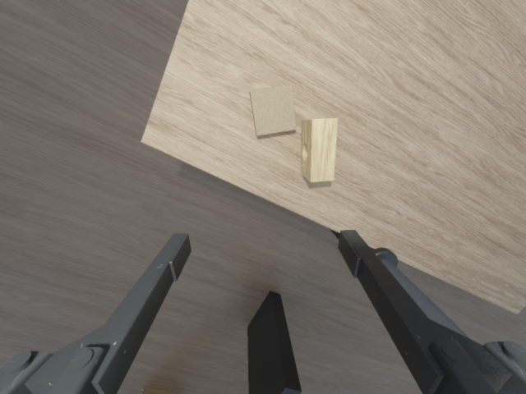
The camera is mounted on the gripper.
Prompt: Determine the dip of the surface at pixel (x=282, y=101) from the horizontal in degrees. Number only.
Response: 0

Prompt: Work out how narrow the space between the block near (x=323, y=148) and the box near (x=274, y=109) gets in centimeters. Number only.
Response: 1.7

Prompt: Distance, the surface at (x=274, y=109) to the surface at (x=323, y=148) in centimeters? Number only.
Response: 12.1

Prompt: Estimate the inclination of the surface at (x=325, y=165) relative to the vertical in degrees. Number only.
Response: 90

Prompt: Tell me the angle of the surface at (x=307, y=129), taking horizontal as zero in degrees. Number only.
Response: 89

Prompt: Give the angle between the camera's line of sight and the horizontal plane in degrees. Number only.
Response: 71

